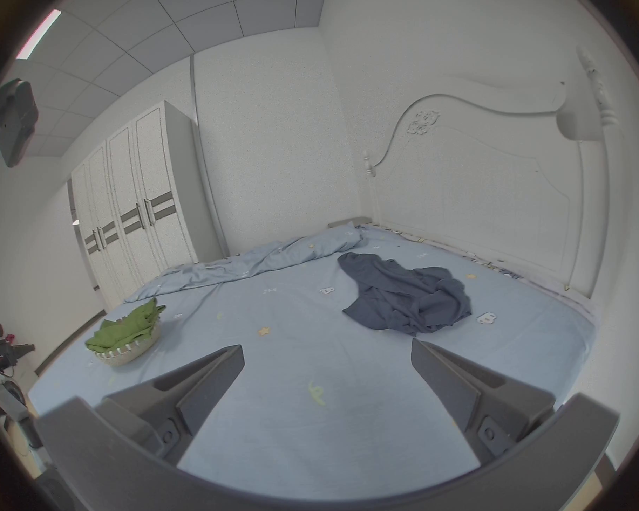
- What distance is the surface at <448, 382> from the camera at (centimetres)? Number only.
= 5.5
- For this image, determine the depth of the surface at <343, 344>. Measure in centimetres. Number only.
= 35.1
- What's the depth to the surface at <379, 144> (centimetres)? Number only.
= 104.2
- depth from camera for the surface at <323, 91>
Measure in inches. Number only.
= 60.6
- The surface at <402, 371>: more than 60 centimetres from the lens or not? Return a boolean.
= False
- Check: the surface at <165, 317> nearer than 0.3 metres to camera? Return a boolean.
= False
